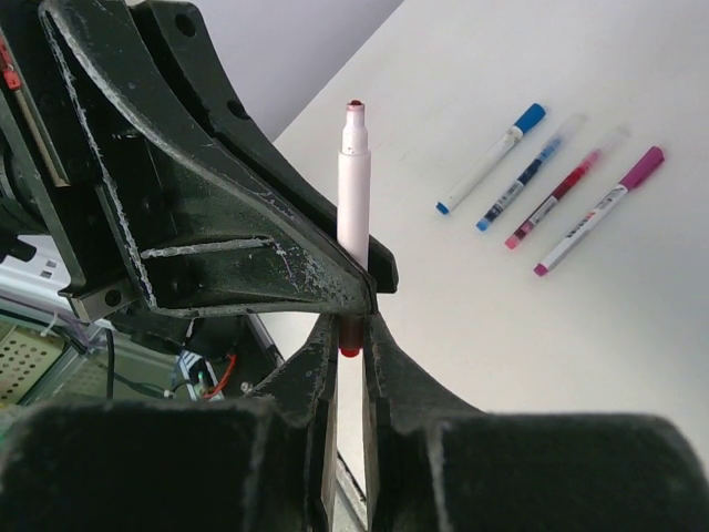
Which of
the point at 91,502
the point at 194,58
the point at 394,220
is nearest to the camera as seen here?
the point at 91,502

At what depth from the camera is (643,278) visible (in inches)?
12.79

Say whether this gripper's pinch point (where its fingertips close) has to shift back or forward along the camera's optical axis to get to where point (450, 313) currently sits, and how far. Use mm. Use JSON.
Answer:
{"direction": "forward", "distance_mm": 247}

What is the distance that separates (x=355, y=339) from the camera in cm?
13.7

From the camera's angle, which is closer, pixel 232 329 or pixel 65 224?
pixel 65 224

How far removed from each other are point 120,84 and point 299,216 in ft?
0.203

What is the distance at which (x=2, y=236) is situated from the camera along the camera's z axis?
0.717 feet

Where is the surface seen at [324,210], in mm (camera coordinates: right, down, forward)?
(-11, -18, 138)

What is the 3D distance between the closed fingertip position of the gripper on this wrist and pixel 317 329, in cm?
3.0

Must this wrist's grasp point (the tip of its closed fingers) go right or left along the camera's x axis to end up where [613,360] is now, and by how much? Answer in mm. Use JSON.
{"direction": "right", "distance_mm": 187}

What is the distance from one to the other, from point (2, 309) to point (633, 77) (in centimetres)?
87.4

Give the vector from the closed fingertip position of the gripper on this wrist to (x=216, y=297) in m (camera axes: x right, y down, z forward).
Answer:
(-0.048, -0.006, 0.002)

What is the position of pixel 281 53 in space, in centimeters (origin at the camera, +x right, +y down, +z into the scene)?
(-12.0, -33.4, 67.8)

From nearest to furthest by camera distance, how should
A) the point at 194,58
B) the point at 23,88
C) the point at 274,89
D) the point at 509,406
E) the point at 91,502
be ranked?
the point at 91,502, the point at 23,88, the point at 194,58, the point at 509,406, the point at 274,89

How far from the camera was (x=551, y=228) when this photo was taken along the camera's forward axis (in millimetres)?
380

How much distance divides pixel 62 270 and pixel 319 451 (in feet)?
1.364

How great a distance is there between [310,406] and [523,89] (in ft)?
1.583

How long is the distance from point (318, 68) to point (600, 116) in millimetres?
472

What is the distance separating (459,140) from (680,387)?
313 millimetres

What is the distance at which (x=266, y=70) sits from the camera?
68.0 cm

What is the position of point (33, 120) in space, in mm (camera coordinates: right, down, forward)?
(-96, -43, 127)

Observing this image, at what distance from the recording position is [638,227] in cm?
34.2

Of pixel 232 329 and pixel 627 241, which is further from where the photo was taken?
pixel 232 329

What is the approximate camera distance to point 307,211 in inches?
5.48

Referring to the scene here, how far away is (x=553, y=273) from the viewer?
0.363 m

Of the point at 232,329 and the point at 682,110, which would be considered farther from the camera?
the point at 232,329

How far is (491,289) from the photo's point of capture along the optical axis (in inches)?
15.15
